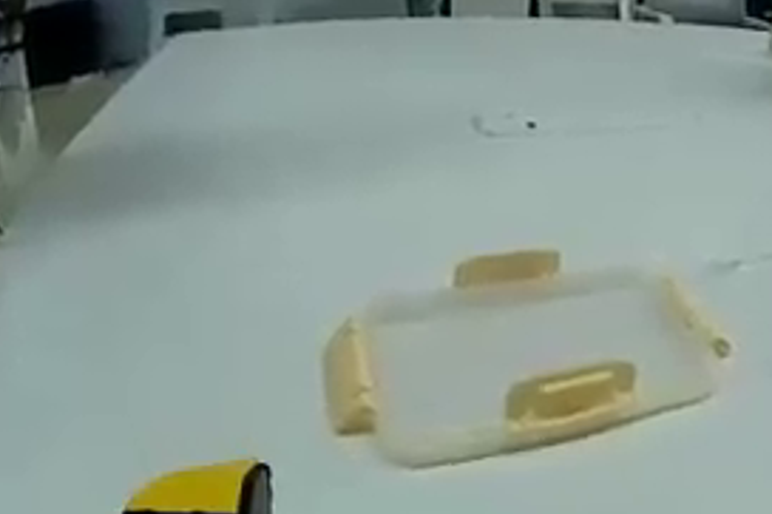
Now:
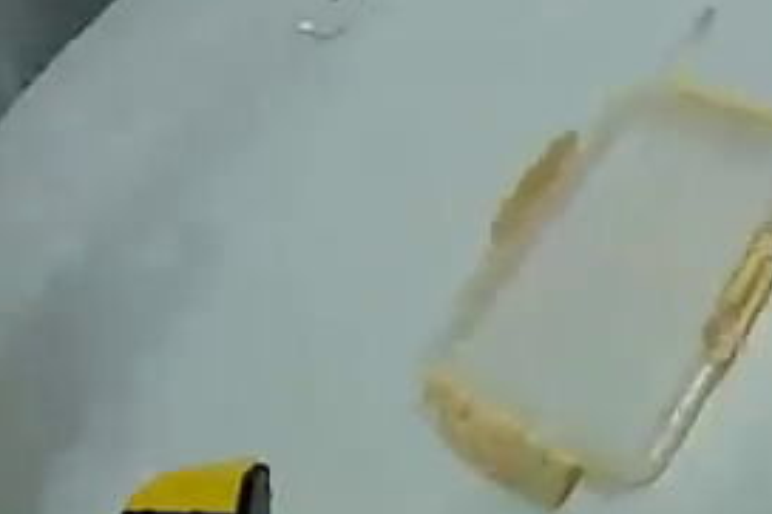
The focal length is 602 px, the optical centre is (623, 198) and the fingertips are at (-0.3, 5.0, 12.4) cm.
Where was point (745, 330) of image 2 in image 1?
[560, 437]
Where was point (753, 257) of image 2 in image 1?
[586, 377]
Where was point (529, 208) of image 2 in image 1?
[494, 283]
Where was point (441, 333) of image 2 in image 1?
[379, 306]
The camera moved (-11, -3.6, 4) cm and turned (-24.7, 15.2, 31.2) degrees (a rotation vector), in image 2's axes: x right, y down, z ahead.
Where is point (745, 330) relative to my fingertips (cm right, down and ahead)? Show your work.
Match in image 1: (560, 437)
Lens distortion: small
With the camera's turn undone = (560, 437) rotated by (24.7, -15.2, -31.2) degrees = (471, 221)
Parallax in x = 471 - 745 = -274 px
Pixels from centre = 471 - 623 = -152 px
Depth = (focal length * move right - pixels from centre * move ahead) / parallax = (602 * (-11) - (-152) * 4) / (-274) = (-6622 - (-608)) / (-274) = -6014 / (-274) = 21.9 cm
Right of the camera: about 4.6 cm
Down from the camera: about 5.0 cm
Offset = (right, down, depth) - fingertips = (4.6, 5.0, 21.9) - (-0.3, 5.0, 12.4) = (4.9, 0.0, 9.5) cm
Would closing now pinch that exact spot? no
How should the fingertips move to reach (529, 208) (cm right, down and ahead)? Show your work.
Match in image 1: (494, 283)
Lens distortion: small
With the camera's turn undone = (494, 283) rotated by (24.7, -15.2, -31.2) degrees = (315, 134)
Parallax in x = 315 - 529 = -214 px
Pixels from centre = 315 - 623 = -308 px
Depth = (focal length * move right - pixels from centre * move ahead) / parallax = (602 * (-11) - (-308) * 4) / (-214) = (-6622 - (-1232)) / (-214) = -5390 / (-214) = 25.2 cm
Right of the camera = (x - centre x) * depth / focal length = (529 - 623) * 25.2 / 602 = -3.9 cm
Down from the camera = (y - centre y) * depth / focal length = (208 - 198) * 25.2 / 602 = 0.4 cm
Offset = (right, down, depth) - fingertips = (-3.9, 0.4, 25.2) - (-0.3, 5.0, 12.4) = (-3.6, -4.6, 12.8) cm
Would closing now pinch that exact spot? no
